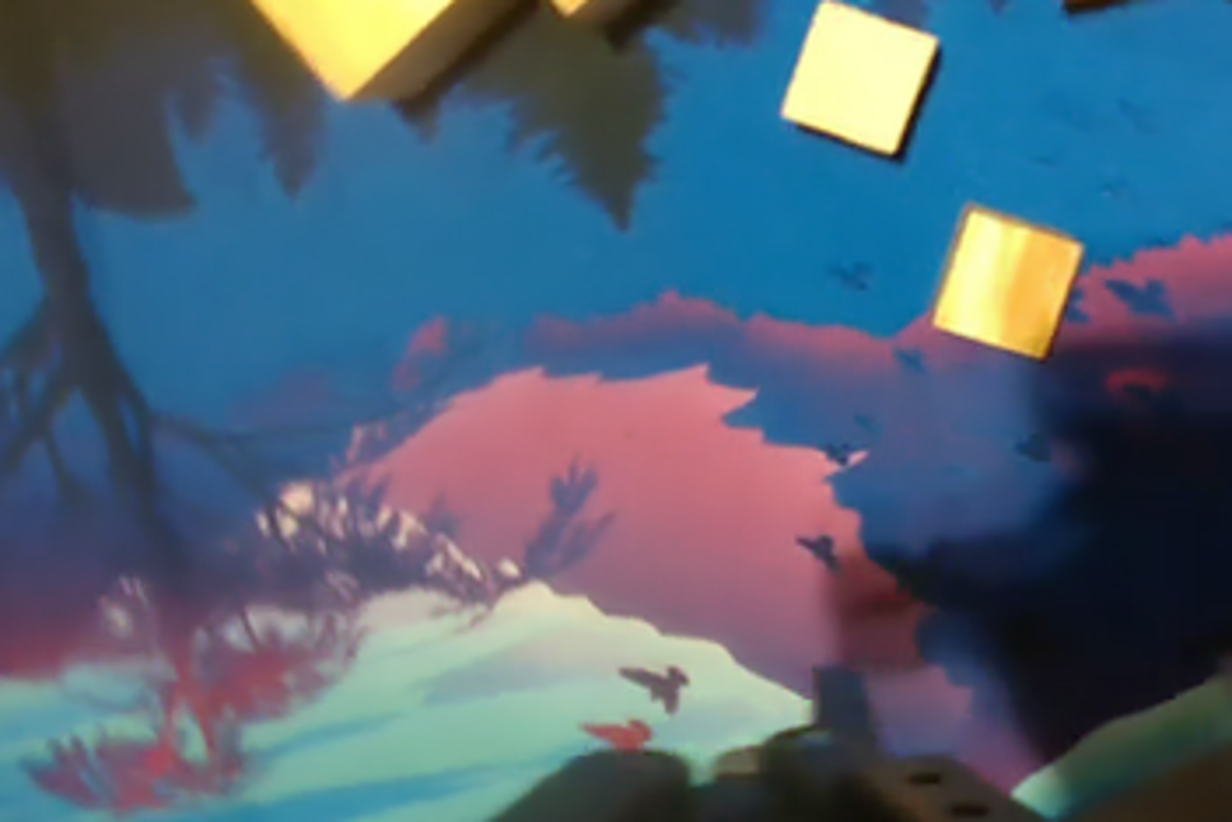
1. How wide do my fingers need to spread to hold the small block at pixel (869, 57)?
About 0.030 meters.
2. what depth is the small block at pixel (869, 57) at
About 0.382 meters.
